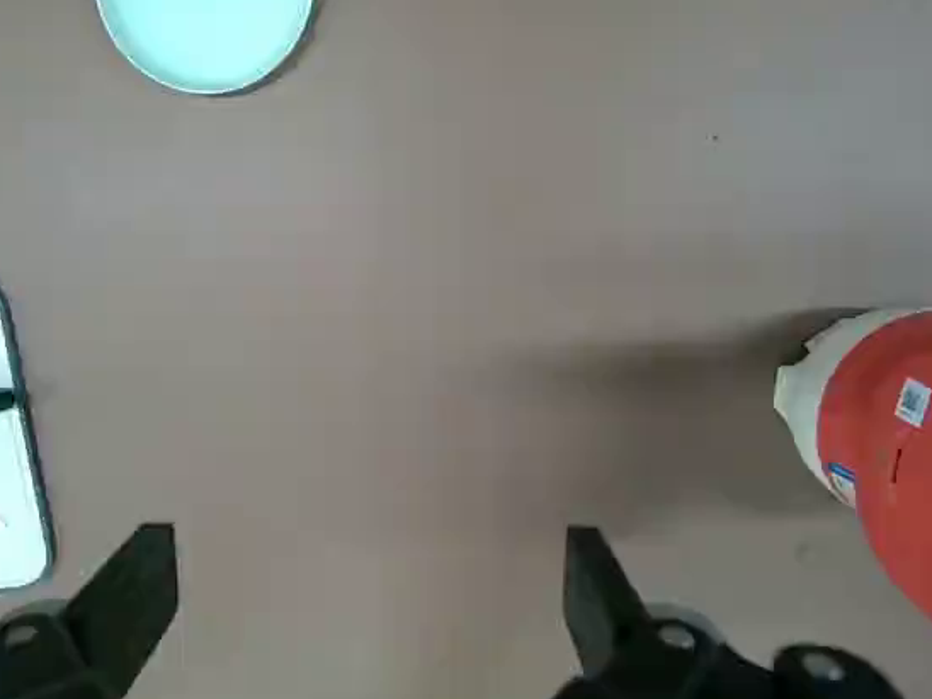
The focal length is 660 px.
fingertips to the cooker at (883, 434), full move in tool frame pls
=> Right by 323 mm / down by 61 mm / forward by 285 mm
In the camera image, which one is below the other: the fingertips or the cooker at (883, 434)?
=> The fingertips
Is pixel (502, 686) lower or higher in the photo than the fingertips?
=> Lower
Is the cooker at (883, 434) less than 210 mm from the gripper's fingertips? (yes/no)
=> No
